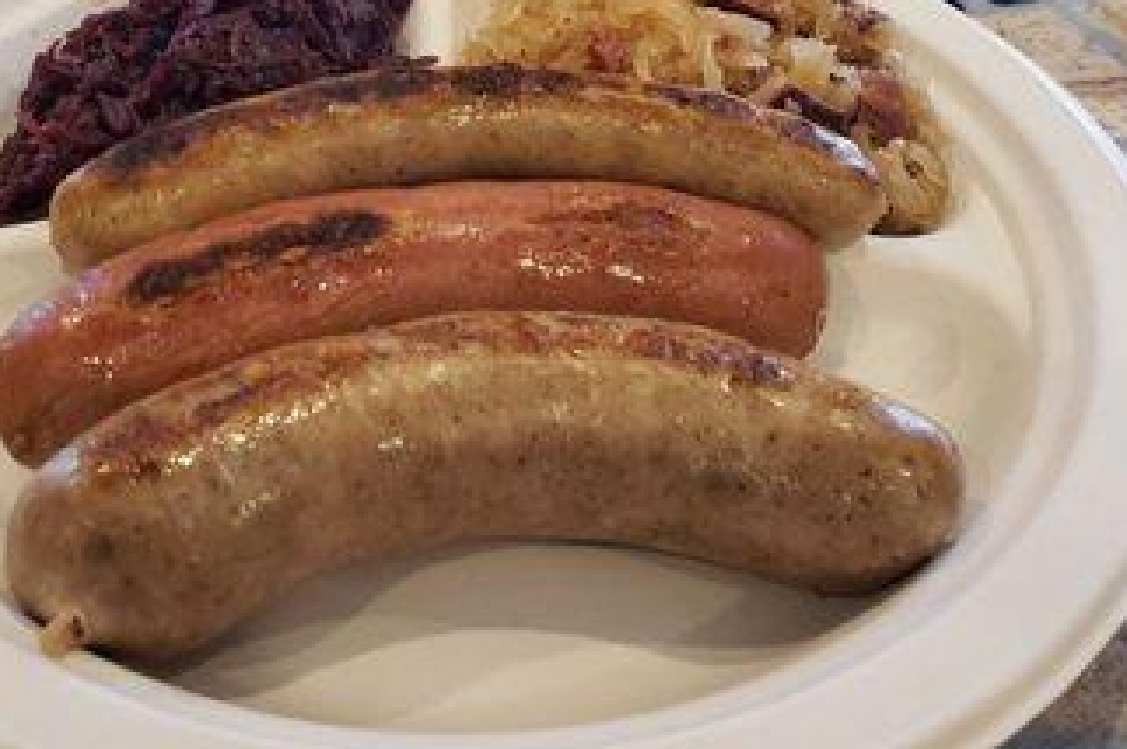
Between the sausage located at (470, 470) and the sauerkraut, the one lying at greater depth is the sauerkraut.
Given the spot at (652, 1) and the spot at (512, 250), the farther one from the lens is the spot at (652, 1).
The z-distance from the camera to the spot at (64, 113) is 35.9cm.
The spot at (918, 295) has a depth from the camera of 33.5cm.
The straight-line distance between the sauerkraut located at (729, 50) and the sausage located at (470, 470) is 12.1cm.
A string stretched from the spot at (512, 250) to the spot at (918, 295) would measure 7.9cm.
